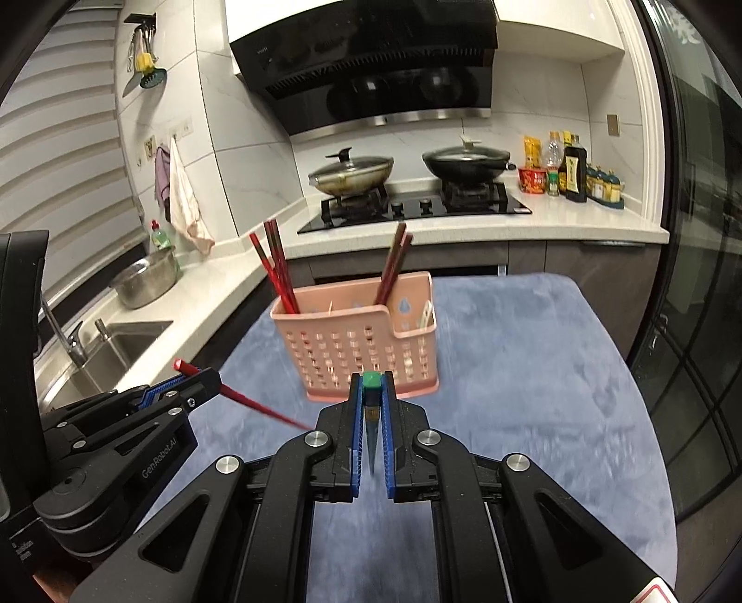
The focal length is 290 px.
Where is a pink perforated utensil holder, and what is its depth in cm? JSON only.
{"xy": [341, 336], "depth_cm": 31.8}
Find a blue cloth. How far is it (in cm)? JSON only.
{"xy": [534, 377], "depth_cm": 34.9}
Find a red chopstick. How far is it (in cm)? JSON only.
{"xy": [186, 369], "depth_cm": 14.8}
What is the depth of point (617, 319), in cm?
77.9
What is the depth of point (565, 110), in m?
0.850
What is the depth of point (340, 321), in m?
0.306
